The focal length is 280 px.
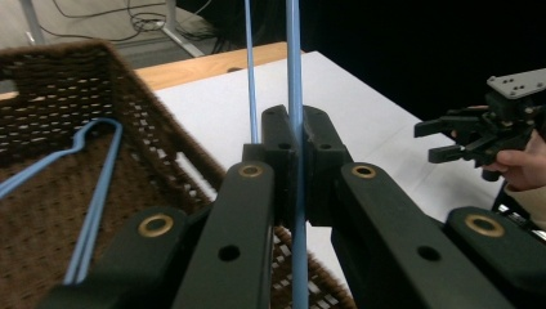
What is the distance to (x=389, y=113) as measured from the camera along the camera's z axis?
59.7 centimetres

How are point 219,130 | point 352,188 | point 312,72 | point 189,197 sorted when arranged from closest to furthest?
point 352,188, point 189,197, point 219,130, point 312,72

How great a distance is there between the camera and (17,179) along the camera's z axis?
25.4cm

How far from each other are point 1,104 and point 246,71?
385 millimetres

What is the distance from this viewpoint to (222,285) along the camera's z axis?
4.6cm

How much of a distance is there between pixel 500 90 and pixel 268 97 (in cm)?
34.9

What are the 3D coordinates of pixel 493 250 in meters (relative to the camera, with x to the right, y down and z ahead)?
(0.044, 0.019, 0.055)

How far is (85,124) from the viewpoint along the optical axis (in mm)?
353

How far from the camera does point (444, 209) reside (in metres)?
0.434

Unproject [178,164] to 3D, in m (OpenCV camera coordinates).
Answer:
(-0.098, 0.010, 0.289)

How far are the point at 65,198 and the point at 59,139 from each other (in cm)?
8.8

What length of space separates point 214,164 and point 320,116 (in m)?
0.146

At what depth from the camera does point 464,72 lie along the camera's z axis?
0.811m

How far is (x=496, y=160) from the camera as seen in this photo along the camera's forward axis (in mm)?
383

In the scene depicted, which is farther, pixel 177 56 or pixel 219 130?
pixel 177 56

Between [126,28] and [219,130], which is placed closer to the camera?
[219,130]

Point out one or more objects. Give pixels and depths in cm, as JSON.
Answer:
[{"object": "basket", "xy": [63, 83], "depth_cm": 30.2}]

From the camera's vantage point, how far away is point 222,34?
2024 mm
